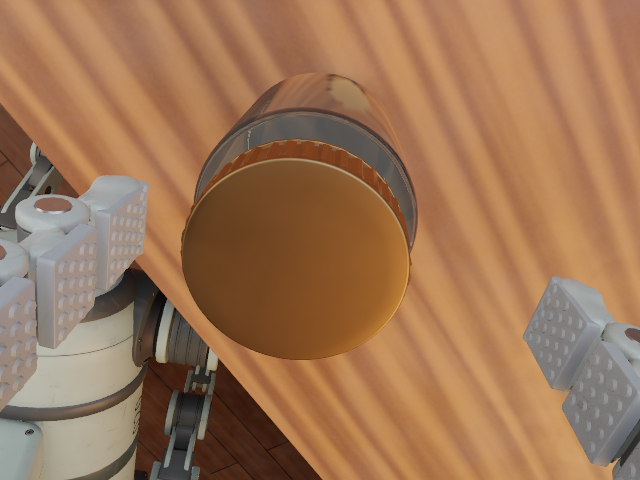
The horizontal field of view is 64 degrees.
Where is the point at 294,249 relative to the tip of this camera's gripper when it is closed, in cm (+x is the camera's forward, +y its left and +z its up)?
(0.9, 1.5, 0.4)

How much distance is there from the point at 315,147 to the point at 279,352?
0.071m

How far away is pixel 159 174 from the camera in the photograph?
0.290 m

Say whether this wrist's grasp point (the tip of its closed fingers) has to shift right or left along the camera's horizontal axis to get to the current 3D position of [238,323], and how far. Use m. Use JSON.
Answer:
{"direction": "left", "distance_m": 0.035}

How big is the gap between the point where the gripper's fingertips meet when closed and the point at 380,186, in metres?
0.028

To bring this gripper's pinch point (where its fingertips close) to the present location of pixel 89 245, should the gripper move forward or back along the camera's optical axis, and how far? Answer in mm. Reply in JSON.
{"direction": "back", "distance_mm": 36}

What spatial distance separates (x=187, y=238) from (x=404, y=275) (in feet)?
0.225

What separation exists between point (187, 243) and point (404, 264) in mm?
68

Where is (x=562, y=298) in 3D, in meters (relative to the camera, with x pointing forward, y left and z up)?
(0.139, -0.066, -0.016)

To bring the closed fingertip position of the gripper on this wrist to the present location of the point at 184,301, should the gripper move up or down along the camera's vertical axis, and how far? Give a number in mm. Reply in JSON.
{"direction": "down", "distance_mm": 33}

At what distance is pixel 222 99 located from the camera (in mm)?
269

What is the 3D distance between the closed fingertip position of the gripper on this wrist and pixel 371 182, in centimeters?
2.5

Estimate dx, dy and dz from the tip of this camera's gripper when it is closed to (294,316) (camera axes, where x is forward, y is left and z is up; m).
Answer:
(0.020, 0.016, -0.019)

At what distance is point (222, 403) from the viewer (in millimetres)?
1364

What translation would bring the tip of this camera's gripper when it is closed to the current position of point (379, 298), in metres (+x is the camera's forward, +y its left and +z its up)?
(0.015, -0.012, -0.012)

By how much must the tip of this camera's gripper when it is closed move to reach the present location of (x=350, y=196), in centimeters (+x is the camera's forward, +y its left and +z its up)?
(0.1, -0.2, 1.9)

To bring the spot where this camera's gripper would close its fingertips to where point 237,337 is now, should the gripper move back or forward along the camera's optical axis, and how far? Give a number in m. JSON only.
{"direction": "forward", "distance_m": 0.025}

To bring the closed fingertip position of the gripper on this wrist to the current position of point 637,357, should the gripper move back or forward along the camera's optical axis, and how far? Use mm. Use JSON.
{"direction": "back", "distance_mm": 33}

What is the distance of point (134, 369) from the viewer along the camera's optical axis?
63.0 cm

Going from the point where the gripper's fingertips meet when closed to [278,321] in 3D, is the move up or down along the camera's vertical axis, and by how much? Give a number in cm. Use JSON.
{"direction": "down", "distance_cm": 2.1}
